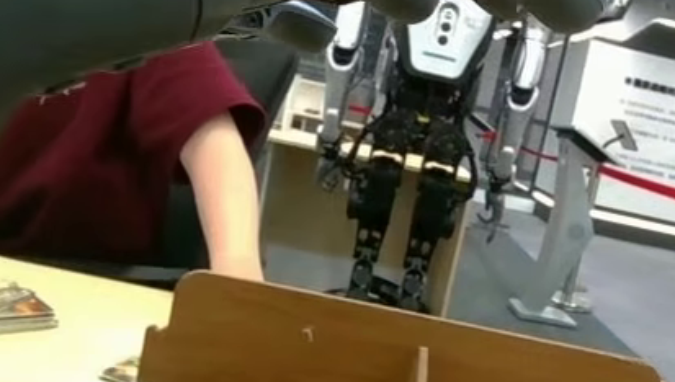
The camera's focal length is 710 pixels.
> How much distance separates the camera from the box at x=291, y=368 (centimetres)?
26.9 centimetres.
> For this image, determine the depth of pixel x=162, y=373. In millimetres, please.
271 millimetres.
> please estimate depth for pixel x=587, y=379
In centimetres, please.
26.3 centimetres.
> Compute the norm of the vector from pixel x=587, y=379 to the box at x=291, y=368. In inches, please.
4.5 inches.
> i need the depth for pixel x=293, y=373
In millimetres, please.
269 millimetres.
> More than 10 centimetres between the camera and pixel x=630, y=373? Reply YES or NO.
YES.
